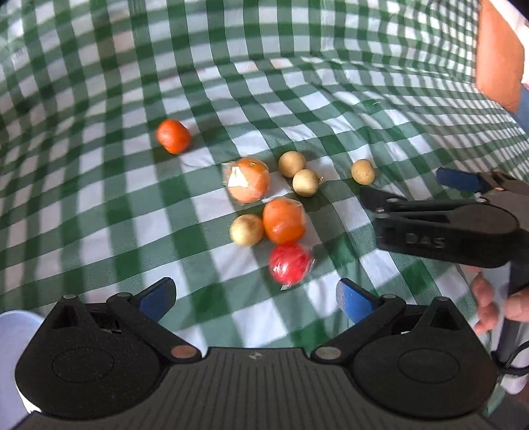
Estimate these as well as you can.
Could you tell me the width of the pale ball? In cm, please. Digits only. Answer: 2.7
narrower than 5 cm, the red wrapped fruit @ (290, 264)? Answer yes or no. Answer: yes
Distance from the bare orange fruit @ (174, 136) to the pale ball @ (246, 230)? In cm, please. Digits only. Answer: 12.2
What's the depth to the pale ball? In cm, please. Digits only. Answer: 18.8
Which is farther away in this picture, the bare orange fruit @ (174, 136) or the red wrapped fruit @ (290, 264)? Answer: bare orange fruit
